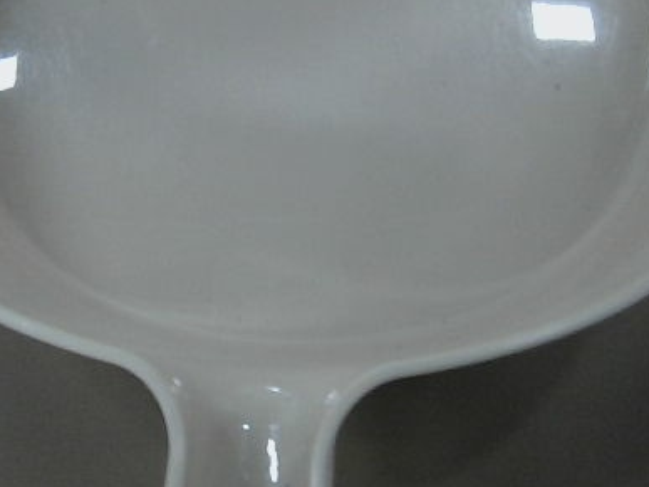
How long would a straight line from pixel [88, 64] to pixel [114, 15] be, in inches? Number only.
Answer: 0.6
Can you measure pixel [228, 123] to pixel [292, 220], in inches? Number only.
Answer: 1.3
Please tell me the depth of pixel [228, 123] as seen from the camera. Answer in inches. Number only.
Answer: 8.6
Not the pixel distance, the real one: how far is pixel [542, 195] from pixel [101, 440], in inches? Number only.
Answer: 5.3
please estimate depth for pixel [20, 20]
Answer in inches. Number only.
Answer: 8.9
